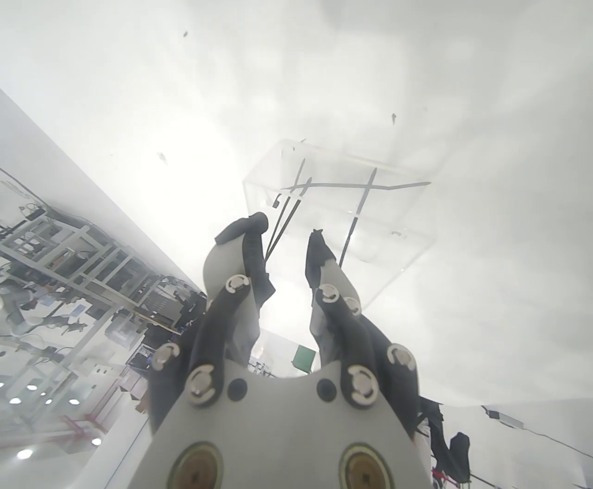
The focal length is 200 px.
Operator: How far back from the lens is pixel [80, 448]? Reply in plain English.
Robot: About 4466mm from the camera.
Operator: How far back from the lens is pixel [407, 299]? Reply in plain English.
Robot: About 203mm from the camera.
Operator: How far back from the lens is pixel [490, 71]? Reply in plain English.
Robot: About 75mm from the camera.
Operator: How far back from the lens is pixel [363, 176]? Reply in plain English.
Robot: About 126mm from the camera.
